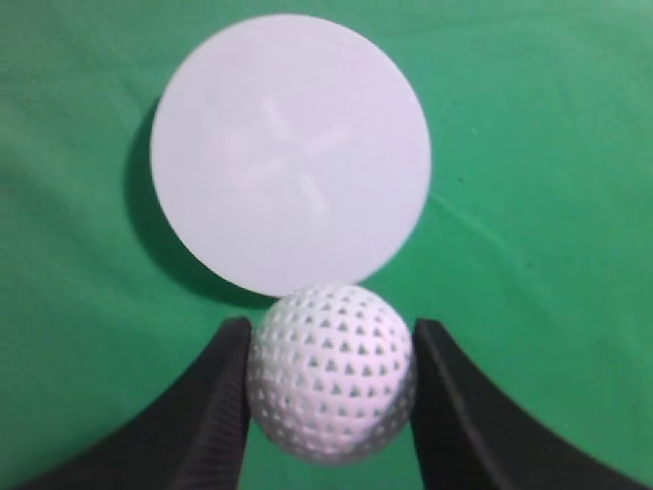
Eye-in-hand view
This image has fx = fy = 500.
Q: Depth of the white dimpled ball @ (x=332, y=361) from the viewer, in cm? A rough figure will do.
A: 10 cm
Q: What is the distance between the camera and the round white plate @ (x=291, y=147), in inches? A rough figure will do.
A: 9 in
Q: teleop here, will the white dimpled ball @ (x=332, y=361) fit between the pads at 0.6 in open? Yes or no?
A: No
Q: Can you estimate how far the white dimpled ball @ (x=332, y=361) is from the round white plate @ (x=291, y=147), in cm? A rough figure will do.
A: 13 cm
